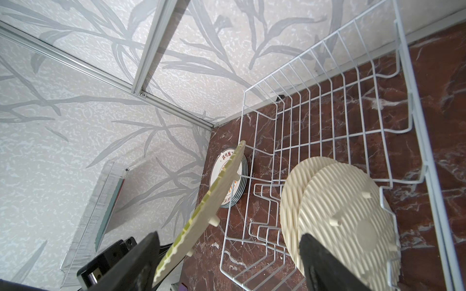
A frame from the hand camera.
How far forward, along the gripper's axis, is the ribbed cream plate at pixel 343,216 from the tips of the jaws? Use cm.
Around 9 cm.
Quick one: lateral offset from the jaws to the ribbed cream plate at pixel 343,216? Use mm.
Right by 148 mm.
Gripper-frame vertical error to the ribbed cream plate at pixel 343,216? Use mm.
Down by 81 mm.
